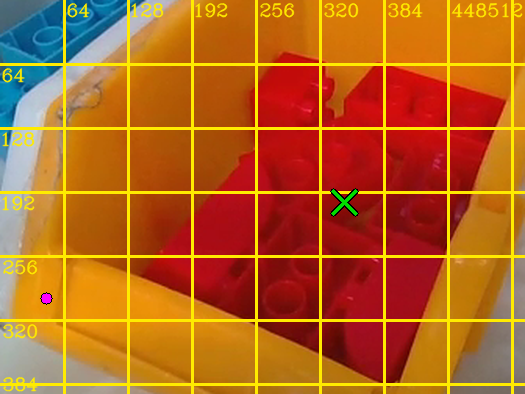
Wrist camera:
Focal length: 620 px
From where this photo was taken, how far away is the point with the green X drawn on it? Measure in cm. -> The estimated depth of the point with the green X drawn on it from the camera is 21.7 centimeters.
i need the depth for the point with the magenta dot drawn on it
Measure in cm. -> The distance from the camera to the point with the magenta dot drawn on it comes out to 17.6 centimeters.
